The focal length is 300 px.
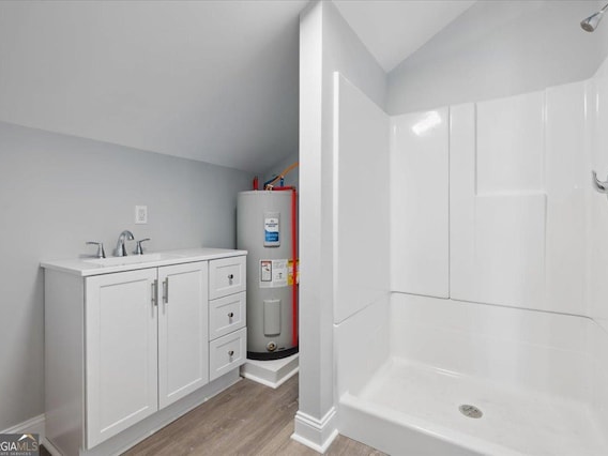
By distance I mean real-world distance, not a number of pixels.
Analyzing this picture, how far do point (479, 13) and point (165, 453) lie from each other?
309cm

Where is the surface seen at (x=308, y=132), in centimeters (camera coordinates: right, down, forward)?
(3, -47, 147)

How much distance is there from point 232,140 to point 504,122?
1817 millimetres

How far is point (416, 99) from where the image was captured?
2100mm

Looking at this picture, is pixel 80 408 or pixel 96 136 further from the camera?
pixel 96 136

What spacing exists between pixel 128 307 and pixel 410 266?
168cm

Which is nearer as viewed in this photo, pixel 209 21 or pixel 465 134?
pixel 209 21

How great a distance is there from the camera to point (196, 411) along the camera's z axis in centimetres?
177

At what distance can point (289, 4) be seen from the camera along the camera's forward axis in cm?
147

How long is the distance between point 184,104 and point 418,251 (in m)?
1.74

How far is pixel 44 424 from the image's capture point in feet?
5.17

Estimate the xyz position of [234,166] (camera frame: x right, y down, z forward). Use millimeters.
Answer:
(-601, -541, 2644)

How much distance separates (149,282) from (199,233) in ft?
2.81

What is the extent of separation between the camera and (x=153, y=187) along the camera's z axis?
2.06 m

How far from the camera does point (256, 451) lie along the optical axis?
56.4 inches

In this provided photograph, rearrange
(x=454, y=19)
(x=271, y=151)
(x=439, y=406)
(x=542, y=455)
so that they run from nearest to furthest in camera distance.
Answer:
(x=542, y=455) < (x=439, y=406) < (x=454, y=19) < (x=271, y=151)

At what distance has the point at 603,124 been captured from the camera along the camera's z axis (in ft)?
4.37

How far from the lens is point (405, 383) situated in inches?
72.0

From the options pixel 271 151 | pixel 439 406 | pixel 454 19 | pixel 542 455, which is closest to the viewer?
pixel 542 455

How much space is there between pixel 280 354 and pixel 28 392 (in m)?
1.42

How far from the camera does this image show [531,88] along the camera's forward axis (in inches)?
68.2

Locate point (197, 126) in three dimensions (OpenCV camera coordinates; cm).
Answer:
(-70, -67, 200)
